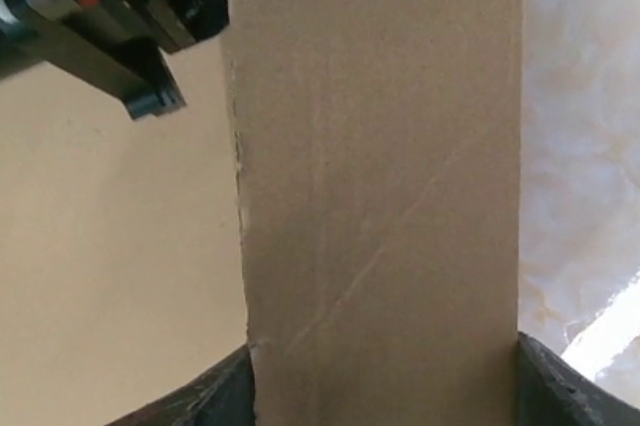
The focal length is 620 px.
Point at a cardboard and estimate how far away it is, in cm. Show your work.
Location: (375, 32)
Opposite edges: (244, 260), (516, 260)
Apparent size = 516 - 244 = 272 px
Actual size ~ 5.1 cm
Distance = focal length * actual size / apparent size = 620 * 5.1 / 272 = 11.6 cm
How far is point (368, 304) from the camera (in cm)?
11.8
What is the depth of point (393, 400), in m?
0.12
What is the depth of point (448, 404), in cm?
12.3
